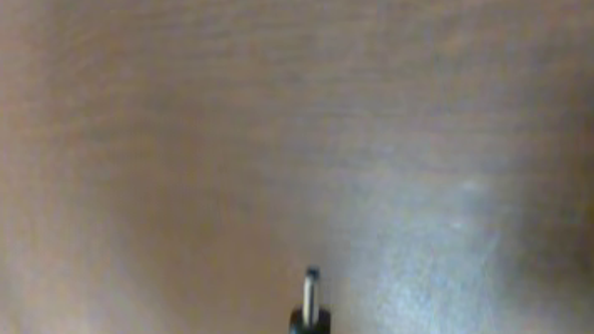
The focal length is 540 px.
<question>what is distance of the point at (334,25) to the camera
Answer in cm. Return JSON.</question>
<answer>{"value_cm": 12.3}</answer>
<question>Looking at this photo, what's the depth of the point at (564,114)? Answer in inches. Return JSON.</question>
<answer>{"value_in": 3.6}</answer>
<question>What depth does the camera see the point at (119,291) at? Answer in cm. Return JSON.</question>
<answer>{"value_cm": 26.6}</answer>
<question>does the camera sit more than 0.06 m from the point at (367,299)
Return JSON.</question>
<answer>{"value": true}</answer>
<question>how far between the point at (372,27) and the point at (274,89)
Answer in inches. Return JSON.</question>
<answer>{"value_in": 1.4}</answer>
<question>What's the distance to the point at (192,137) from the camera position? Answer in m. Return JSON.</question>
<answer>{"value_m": 0.179}</answer>
